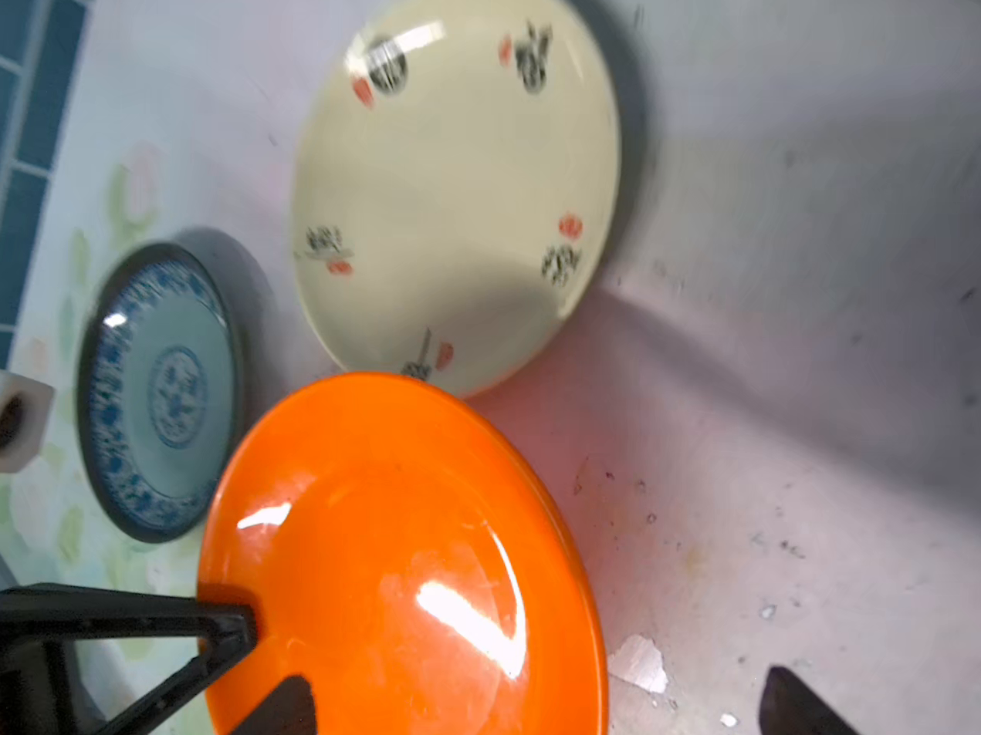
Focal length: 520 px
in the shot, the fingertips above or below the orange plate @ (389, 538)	Below.
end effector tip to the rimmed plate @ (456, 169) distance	185 millimetres.
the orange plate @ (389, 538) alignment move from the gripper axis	46 millimetres left, then 30 millimetres down.
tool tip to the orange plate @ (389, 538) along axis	73 millimetres.
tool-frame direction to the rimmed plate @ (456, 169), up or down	Up.
